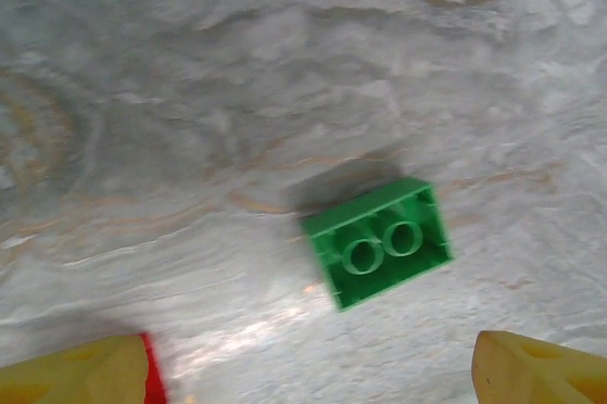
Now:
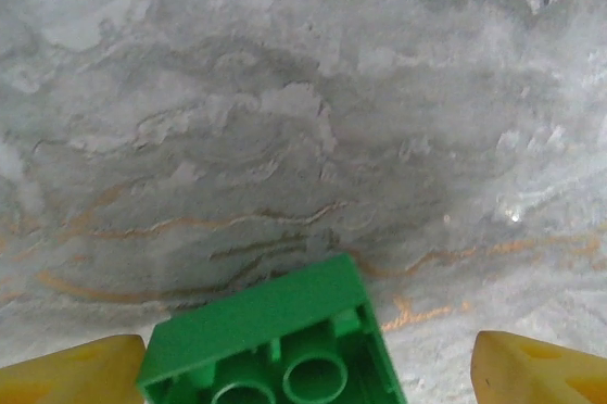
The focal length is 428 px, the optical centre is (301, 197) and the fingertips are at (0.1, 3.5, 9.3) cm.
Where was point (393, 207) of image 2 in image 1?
[432, 152]
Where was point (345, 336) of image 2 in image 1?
[420, 210]
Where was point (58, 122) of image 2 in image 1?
[252, 100]
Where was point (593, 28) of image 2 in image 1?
[530, 51]
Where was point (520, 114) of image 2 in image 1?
[498, 97]
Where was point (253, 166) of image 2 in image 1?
[355, 126]
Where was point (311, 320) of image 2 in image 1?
[405, 196]
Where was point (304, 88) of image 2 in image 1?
[383, 82]
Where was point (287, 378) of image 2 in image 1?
[388, 236]
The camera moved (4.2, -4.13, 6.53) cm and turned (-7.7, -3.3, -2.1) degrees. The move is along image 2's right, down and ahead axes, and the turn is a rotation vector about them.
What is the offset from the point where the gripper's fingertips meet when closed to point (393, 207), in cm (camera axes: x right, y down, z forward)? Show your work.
Same point in image 1: (432, 152)
Lens distortion: small
With the camera's turn undone = (432, 152) rotated by (7.7, 3.3, 2.1) degrees = (466, 97)
Disparity in y = 97 - 207 = -110 px
Pixels from centre = 97 - 197 = -100 px
Depth = (focal length * move down - pixels from centre * move ahead) / disparity = (428 * (-4.13) - (-100) * 6.53) / (-110) = (-1767.64 - (-653)) / (-110) = -1114.64 / (-110) = 10.1 cm
Right of the camera = (x - centre x) * depth / focal length = (393 - 301) * 10.1 / 428 = 2.2 cm
Down from the camera = (y - centre y) * depth / focal length = (207 - 197) * 10.1 / 428 = 0.2 cm
Offset = (right, down, depth) - fingertips = (2.2, 0.2, 10.1) - (0.1, 3.5, 9.3) = (2.1, -3.3, 0.8) cm
Is that point where the fingertips would close? no
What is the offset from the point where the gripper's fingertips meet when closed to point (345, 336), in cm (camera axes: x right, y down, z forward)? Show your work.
Same point in image 1: (420, 210)
Lens distortion: small
With the camera's turn undone = (420, 210) rotated by (7.7, 3.3, 2.1) degrees = (448, 157)
Disparity in y = 157 - 336 = -179 px
Pixels from centre = 157 - 197 = -40 px
Depth = (focal length * move down - pixels from centre * move ahead) / disparity = (428 * (-4.13) - (-40) * 6.53) / (-179) = (-1767.64 - (-261.2)) / (-179) = -1506.44 / (-179) = 8.4 cm
Right of the camera = (x - centre x) * depth / focal length = (345 - 301) * 8.4 / 428 = 0.9 cm
Down from the camera = (y - centre y) * depth / focal length = (336 - 197) * 8.4 / 428 = 2.7 cm
Offset = (right, down, depth) - fingertips = (0.9, 2.7, 8.4) - (0.1, 3.5, 9.3) = (0.8, -0.8, -0.9) cm
Is that point where the fingertips would close? maybe
